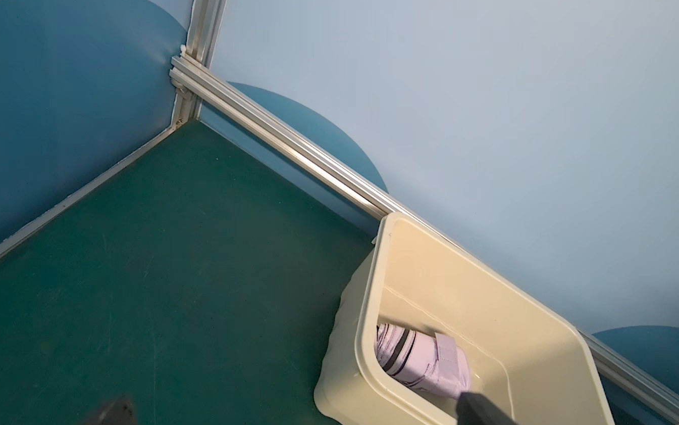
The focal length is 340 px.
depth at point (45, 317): 277 mm
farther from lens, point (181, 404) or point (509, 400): point (509, 400)
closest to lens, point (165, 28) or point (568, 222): point (165, 28)
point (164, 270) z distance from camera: 359 mm
